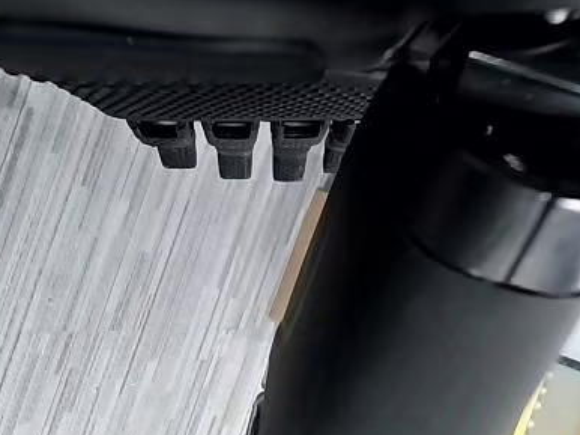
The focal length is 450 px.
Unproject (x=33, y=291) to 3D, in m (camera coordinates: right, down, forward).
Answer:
(-0.448, 0.130, 0.777)

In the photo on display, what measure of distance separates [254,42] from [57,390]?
40.74 inches

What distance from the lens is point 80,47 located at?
0.056 meters

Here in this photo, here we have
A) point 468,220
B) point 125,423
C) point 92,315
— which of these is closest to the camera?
point 468,220

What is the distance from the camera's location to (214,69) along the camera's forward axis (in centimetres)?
6.0

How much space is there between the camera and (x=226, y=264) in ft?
4.419

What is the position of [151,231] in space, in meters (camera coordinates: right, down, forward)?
(-0.311, 0.032, 1.001)

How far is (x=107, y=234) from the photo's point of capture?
2.923 ft

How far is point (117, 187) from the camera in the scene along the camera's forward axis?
0.875 metres

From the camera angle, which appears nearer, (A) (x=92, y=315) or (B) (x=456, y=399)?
(B) (x=456, y=399)

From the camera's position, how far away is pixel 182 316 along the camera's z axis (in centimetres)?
122.5

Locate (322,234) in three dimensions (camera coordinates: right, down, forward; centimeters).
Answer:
(0.4, 0.2, 5.7)

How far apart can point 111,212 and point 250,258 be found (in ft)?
2.115

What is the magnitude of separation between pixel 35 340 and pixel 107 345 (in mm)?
198

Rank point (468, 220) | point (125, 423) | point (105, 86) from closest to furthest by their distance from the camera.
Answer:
1. point (468, 220)
2. point (105, 86)
3. point (125, 423)

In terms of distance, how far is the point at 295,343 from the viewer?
56mm

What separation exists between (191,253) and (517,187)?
3.825 feet

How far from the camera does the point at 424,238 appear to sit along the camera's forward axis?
0.151 ft

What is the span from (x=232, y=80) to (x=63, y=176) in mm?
796

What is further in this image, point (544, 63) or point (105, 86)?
point (105, 86)

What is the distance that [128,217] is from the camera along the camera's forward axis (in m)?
0.926

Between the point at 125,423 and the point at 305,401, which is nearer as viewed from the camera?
the point at 305,401
